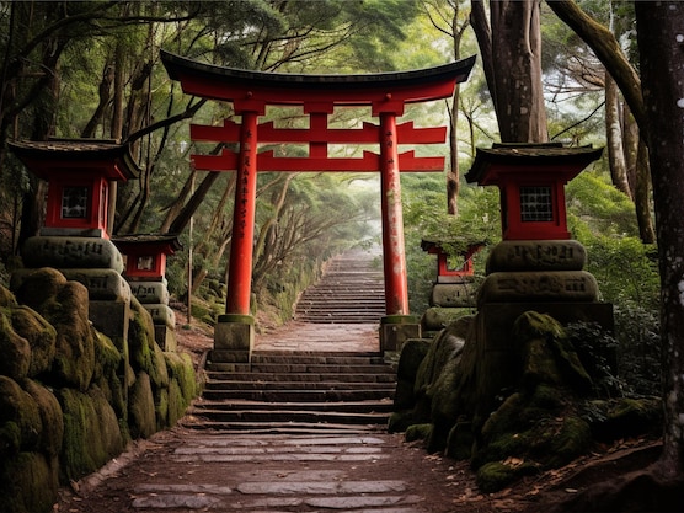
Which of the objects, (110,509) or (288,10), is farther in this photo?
(288,10)

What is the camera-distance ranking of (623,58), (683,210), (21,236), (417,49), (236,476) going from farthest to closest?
(417,49) → (21,236) → (623,58) → (236,476) → (683,210)

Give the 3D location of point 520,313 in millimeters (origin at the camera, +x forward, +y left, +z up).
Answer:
(6110, -1856, -587)

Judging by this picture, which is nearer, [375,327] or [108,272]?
[108,272]

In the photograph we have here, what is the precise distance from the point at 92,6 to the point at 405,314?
7.74 m

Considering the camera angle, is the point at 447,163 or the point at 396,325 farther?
the point at 447,163

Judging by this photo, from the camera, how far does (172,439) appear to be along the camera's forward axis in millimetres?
7368

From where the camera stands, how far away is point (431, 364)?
798 cm

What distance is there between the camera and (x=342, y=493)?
16.0 feet

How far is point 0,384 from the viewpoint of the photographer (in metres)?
3.79

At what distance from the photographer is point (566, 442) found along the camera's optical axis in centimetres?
458

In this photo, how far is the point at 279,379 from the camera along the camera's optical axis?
34.7 ft

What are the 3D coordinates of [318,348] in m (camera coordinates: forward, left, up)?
(13.52, 0.55, -2.13)

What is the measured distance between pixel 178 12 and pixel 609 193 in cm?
818

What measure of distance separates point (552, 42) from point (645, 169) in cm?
771

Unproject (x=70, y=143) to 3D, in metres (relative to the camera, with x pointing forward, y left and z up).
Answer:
(7.41, 3.45, 1.44)

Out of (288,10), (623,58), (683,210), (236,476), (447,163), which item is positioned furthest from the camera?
(447,163)

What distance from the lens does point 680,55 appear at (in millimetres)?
3620

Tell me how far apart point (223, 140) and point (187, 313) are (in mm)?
5062

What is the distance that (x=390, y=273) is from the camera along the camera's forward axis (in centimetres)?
1215

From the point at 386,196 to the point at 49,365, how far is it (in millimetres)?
8817

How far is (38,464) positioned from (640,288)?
6865mm

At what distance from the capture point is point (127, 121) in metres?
12.3
